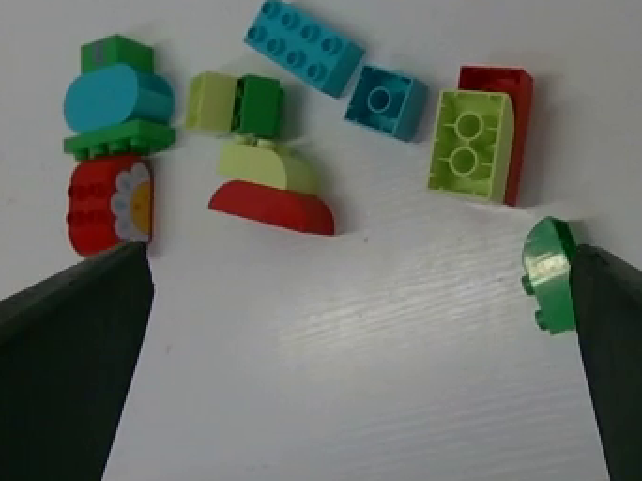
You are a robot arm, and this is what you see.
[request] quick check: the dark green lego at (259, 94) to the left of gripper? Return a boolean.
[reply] True
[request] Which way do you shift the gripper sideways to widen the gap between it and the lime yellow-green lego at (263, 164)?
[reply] Right.
